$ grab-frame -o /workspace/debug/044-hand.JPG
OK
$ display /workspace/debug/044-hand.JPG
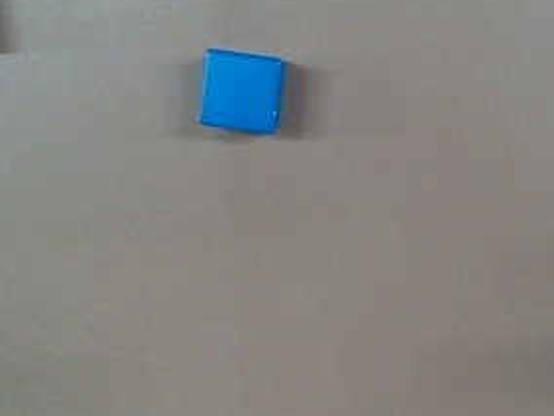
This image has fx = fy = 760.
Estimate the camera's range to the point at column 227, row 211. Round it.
roughly 56 centimetres

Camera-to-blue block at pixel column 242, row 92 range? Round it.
roughly 51 centimetres

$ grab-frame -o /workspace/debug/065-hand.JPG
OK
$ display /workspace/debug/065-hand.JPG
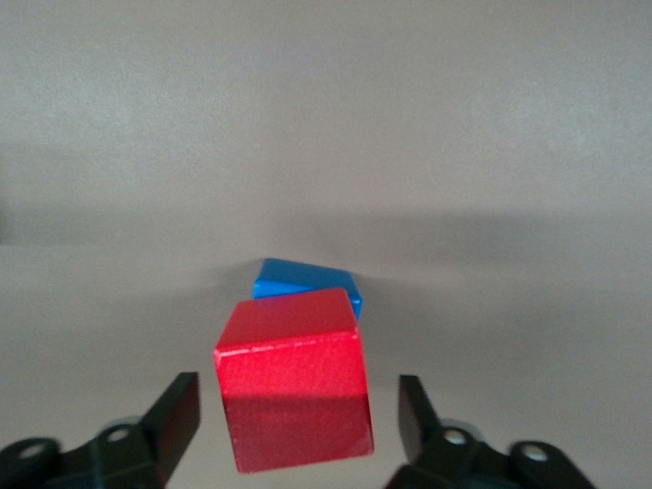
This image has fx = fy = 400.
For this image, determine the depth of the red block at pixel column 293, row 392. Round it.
roughly 13 centimetres

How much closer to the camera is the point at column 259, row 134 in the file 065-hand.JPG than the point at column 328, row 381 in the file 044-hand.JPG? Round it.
36 centimetres

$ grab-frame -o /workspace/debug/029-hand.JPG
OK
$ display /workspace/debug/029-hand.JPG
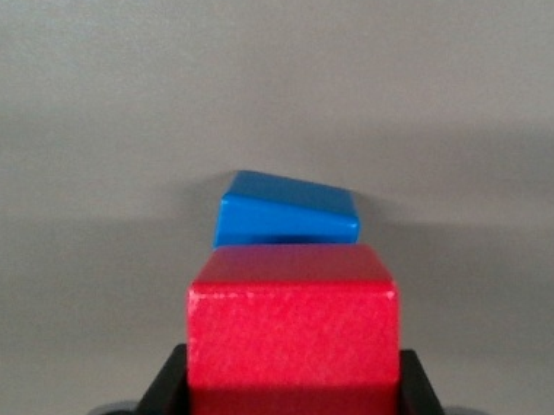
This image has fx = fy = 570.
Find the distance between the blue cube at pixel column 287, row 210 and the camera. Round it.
roughly 20 centimetres

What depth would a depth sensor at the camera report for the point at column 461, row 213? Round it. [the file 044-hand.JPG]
roughly 53 centimetres

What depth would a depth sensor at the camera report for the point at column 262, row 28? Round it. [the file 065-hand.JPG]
roughly 20 centimetres

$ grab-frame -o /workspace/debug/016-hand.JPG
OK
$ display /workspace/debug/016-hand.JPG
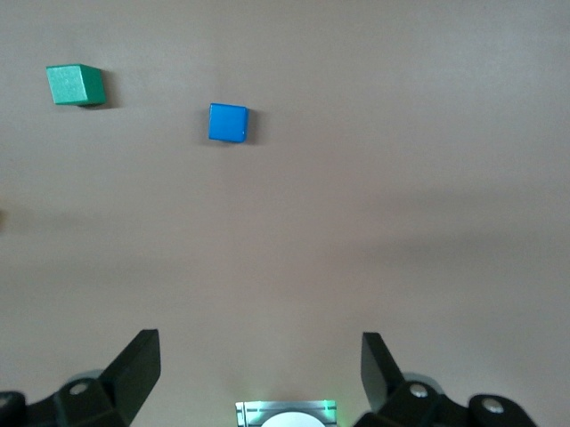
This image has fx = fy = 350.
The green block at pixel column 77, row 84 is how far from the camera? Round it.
roughly 48 centimetres

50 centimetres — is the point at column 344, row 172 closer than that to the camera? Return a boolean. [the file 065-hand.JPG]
true

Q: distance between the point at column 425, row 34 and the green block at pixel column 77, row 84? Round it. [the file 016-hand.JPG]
roughly 50 centimetres

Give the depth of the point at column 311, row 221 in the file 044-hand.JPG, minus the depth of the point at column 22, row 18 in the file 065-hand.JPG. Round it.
36 centimetres

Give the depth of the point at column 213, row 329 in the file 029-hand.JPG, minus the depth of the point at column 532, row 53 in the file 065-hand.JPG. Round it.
-6 centimetres

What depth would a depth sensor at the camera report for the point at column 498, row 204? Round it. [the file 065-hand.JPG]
roughly 21 centimetres

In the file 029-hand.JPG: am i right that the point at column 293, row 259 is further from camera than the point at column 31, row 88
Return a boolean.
false

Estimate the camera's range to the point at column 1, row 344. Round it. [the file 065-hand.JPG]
roughly 22 centimetres

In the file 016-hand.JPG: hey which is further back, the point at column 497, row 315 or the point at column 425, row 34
the point at column 497, row 315

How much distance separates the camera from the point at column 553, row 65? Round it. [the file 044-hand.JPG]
roughly 52 centimetres

